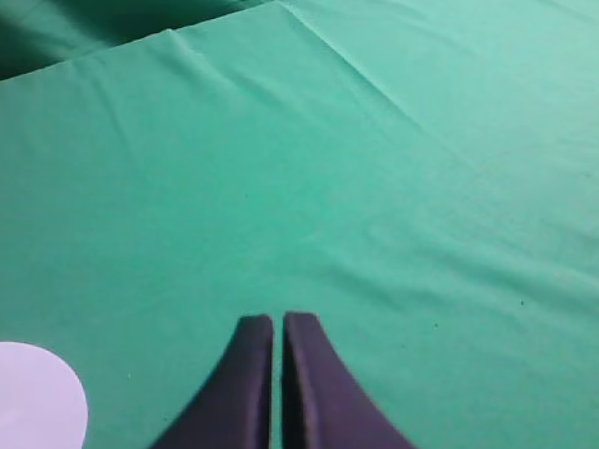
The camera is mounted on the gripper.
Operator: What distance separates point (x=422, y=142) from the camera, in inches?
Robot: approx. 20 inches
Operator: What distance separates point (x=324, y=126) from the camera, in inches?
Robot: approx. 21 inches
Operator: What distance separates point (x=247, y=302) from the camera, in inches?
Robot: approx. 16 inches
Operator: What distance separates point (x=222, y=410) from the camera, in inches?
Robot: approx. 3 inches
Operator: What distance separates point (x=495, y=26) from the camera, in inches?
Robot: approx. 25 inches
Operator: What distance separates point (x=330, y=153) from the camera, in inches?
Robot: approx. 20 inches
